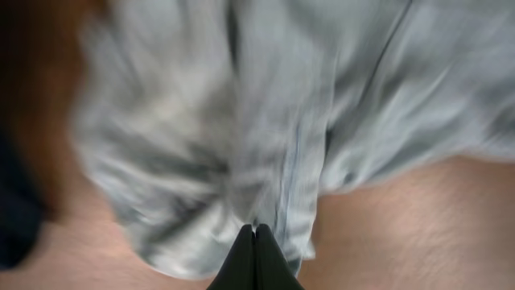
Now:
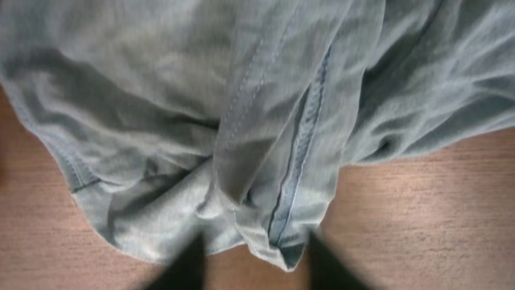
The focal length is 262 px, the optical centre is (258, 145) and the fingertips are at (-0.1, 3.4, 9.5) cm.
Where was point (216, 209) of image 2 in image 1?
[229, 231]
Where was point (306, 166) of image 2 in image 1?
[292, 196]
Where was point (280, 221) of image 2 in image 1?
[279, 238]
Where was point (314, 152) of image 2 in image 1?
[296, 186]
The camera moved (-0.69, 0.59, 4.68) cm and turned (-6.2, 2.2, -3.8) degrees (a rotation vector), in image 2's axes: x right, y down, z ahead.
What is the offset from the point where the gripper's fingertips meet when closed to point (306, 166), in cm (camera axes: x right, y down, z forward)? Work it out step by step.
Same point in image 1: (292, 196)
Lens distortion: small
Without the rotation = (292, 196) rotated by (6.2, -2.2, 3.8) degrees = (279, 169)
Parallax in x = 279 - 306 = -27 px
Pixels from centre = 279 - 258 = 21 px
Depth = (focal length * move right - pixels from centre * move ahead) / parallax = (262 * (-0.69) - 21 * 4.68) / (-27) = (-180.78 - 98.28) / (-27) = -279.06 / (-27) = 10.3 cm
Right of the camera = (x - centre x) * depth / focal length = (306 - 258) * 10.3 / 262 = 1.9 cm
Down from the camera = (y - centre y) * depth / focal length = (166 - 145) * 10.3 / 262 = 0.8 cm
Offset = (right, down, depth) - fingertips = (1.9, 0.8, 10.3) - (-0.1, 3.4, 9.5) = (2.0, -2.6, 0.8) cm
Between the fingers? no
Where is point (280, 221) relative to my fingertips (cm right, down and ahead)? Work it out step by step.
Same point in image 1: (279, 238)
Lens distortion: small
Without the rotation = (279, 238) rotated by (6.2, -2.2, 3.8) degrees = (263, 208)
Parallax in x = 263 - 280 = -17 px
Pixels from centre = 263 - 258 = 5 px
Depth = (focal length * move right - pixels from centre * move ahead) / parallax = (262 * (-0.69) - 5 * 4.68) / (-17) = (-180.78 - 23.4) / (-17) = -204.18 / (-17) = 12.0 cm
Right of the camera = (x - centre x) * depth / focal length = (280 - 258) * 12.0 / 262 = 1.0 cm
Down from the camera = (y - centre y) * depth / focal length = (221 - 145) * 12.0 / 262 = 3.5 cm
Offset = (right, down, depth) - fingertips = (1.0, 3.5, 12.0) - (-0.1, 3.4, 9.5) = (1.1, 0.1, 2.5) cm
Between the fingers? no
